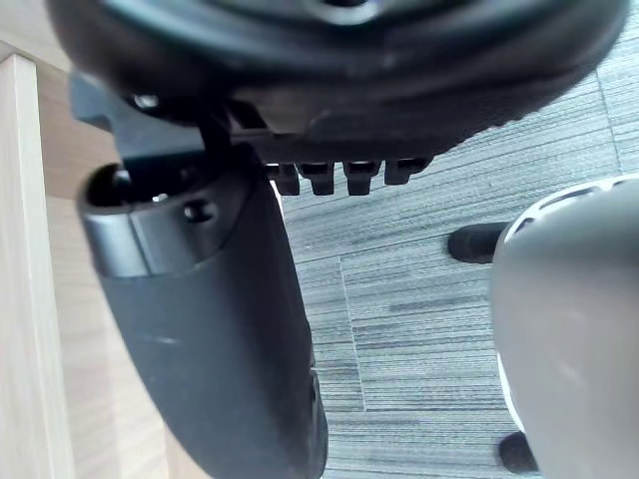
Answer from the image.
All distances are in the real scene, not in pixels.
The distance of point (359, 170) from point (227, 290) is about 65 mm.
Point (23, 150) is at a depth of 262 mm.
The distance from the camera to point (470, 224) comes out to 571 mm.
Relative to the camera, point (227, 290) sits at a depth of 54 mm.
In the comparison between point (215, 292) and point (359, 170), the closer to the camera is point (215, 292).
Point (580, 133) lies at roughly 516 mm from the camera.
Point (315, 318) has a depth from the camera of 672 mm.
